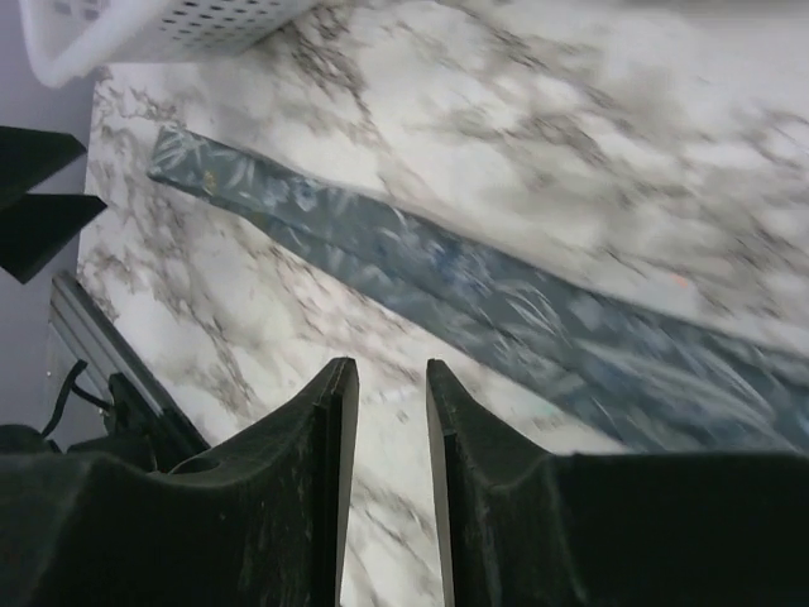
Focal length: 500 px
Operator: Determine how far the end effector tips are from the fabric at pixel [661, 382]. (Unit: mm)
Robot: 108 mm.
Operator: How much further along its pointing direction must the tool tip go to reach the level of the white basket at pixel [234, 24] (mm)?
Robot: 206 mm.
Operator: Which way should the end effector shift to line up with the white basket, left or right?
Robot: Left.
